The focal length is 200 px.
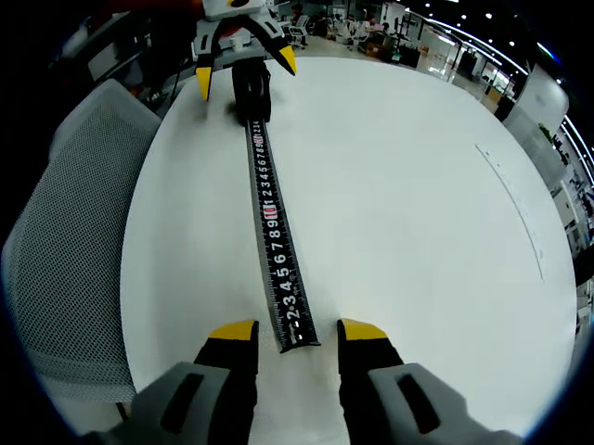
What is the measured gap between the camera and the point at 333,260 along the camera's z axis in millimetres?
150

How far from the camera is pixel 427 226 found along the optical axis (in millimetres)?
164

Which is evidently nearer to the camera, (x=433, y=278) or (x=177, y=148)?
(x=433, y=278)

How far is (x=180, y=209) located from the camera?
17.1cm

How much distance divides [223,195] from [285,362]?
0.507 ft

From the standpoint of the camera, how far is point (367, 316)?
0.13 m

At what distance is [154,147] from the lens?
0.22 metres

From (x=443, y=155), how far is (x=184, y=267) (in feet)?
1.14

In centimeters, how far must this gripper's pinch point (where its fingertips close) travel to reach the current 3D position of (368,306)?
4.8

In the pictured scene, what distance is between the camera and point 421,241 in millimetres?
157

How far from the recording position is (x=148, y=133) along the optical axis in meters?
0.24

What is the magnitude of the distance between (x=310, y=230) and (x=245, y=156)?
11.4cm

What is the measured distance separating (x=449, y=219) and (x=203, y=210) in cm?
25.4

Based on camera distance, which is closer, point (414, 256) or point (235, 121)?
point (414, 256)

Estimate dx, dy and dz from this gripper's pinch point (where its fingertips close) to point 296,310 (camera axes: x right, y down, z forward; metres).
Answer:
(-0.006, -0.007, 0.000)

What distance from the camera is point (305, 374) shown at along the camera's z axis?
0.365ft

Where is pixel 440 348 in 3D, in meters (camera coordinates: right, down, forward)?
(0.121, 0.102, 0.113)

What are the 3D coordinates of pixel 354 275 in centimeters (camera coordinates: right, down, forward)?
(4.2, 3.6, 14.4)

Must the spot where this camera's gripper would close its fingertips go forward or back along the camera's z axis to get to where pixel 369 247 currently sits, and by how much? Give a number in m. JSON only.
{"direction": "forward", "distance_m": 0.029}

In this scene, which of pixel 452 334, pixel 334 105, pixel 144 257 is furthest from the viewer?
pixel 334 105

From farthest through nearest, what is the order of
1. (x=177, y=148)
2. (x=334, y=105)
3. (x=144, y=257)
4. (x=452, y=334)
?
(x=334, y=105) > (x=177, y=148) > (x=144, y=257) > (x=452, y=334)

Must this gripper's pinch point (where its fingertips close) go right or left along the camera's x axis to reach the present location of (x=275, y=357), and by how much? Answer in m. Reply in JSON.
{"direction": "left", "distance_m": 0.021}

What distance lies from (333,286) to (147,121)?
396 mm

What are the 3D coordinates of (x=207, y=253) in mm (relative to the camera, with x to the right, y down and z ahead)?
(-77, 20, 151)

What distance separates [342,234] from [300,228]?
3.5 centimetres

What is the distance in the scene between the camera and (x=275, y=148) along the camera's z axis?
206 mm
